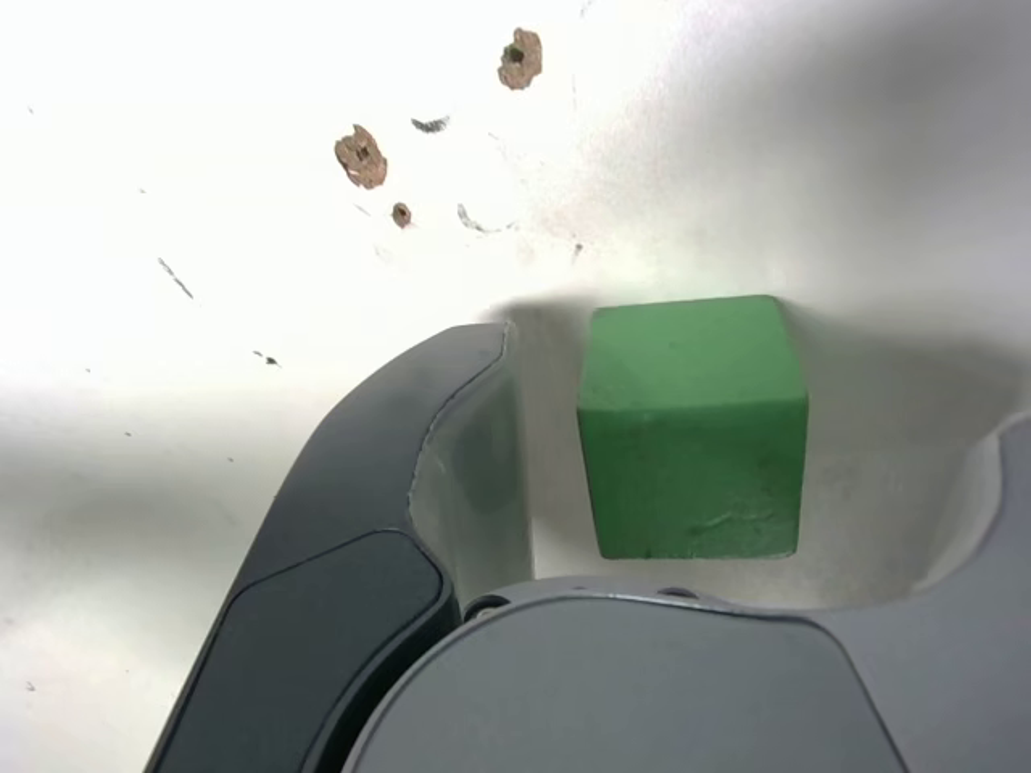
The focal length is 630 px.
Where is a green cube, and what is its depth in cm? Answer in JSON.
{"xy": [693, 429], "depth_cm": 11.0}
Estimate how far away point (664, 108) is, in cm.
12.0
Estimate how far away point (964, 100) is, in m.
0.111
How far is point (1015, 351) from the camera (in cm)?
13.5
